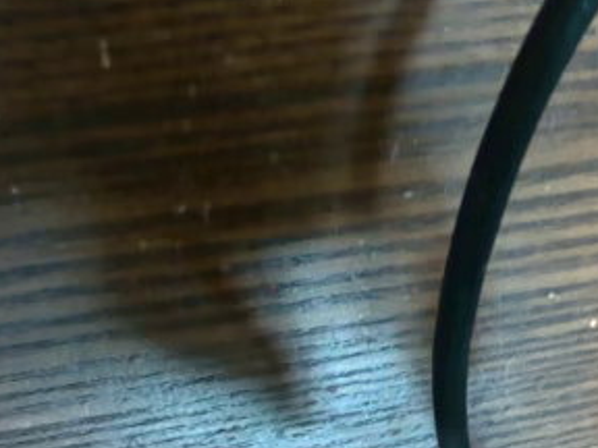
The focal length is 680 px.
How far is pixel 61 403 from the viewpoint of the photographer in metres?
0.101

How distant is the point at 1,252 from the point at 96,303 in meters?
0.012

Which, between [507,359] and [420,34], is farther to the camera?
[507,359]

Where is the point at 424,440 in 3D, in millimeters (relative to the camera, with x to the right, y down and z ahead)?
(21, 36, 110)

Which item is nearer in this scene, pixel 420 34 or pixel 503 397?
pixel 420 34

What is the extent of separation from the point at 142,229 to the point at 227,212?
0.035 ft

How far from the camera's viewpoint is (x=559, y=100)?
3.47 inches

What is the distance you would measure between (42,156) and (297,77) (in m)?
0.031

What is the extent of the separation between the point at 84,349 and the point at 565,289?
70 mm

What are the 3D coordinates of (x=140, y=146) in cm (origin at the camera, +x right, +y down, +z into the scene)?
(-1.8, -0.9, 8.7)

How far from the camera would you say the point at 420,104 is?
87mm

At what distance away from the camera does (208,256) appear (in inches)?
3.69

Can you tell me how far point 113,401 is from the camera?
10.1 centimetres

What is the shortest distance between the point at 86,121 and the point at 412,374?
5.7cm

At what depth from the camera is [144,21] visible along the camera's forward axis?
0.269ft

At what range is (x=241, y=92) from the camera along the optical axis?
0.280 ft

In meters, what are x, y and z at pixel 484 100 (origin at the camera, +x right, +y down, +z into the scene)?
(0.024, -0.016, 0.087)

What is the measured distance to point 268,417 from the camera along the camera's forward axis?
0.105 meters

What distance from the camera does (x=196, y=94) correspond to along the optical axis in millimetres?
85
